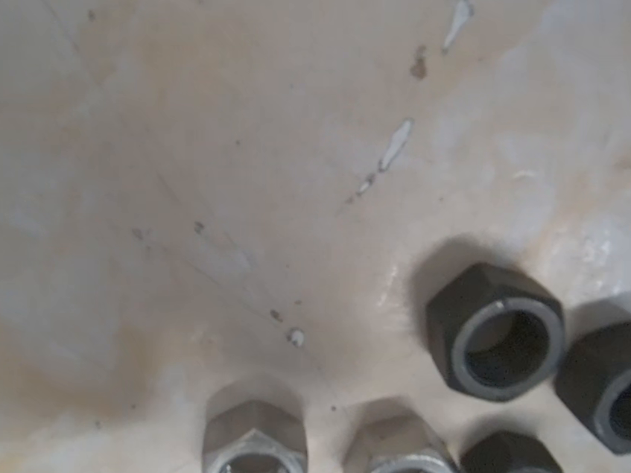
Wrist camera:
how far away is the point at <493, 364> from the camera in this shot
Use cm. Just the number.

10.9

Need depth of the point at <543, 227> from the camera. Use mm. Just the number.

109

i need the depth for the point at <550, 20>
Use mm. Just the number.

96

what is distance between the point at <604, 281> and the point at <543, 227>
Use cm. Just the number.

2.0

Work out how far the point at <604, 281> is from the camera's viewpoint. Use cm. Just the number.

11.5

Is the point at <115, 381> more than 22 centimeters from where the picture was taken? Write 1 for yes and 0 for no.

0

